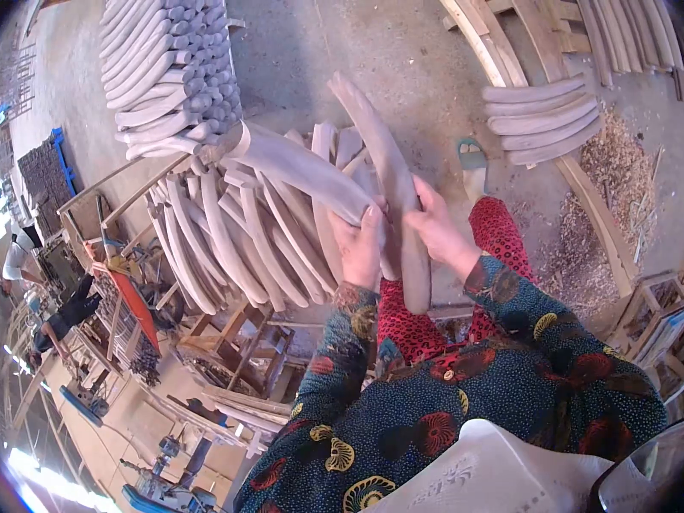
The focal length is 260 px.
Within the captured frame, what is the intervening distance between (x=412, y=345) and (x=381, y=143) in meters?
0.44

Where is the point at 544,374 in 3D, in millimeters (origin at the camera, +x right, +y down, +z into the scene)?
(183, 111, 168)

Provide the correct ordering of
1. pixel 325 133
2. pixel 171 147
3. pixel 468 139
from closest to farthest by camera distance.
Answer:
1. pixel 325 133
2. pixel 171 147
3. pixel 468 139

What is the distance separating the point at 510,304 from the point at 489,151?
30.41 inches

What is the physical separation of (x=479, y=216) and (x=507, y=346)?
56.3 cm

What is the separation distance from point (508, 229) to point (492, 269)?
1.041 feet

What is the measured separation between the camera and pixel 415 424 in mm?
196

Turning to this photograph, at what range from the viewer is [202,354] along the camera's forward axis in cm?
125.5

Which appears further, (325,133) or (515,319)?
(325,133)

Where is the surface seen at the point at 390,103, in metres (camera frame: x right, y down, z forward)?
(0.173, -0.548, 0.816)

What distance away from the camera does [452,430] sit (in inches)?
6.80

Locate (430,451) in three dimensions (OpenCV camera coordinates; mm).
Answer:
(72, 162, 163)

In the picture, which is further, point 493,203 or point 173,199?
point 493,203

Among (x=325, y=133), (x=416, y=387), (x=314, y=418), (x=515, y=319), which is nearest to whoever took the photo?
(x=416, y=387)

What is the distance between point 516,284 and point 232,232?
67.3cm

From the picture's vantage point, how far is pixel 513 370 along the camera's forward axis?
0.20 m

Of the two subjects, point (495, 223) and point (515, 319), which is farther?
point (495, 223)

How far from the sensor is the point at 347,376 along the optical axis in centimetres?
35.1

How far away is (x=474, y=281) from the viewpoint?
33.0 cm

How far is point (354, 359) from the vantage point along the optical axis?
35.8 cm

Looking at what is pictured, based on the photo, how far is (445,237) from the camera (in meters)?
0.33

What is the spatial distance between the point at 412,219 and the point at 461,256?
0.285 feet

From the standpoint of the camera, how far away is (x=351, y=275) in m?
0.36
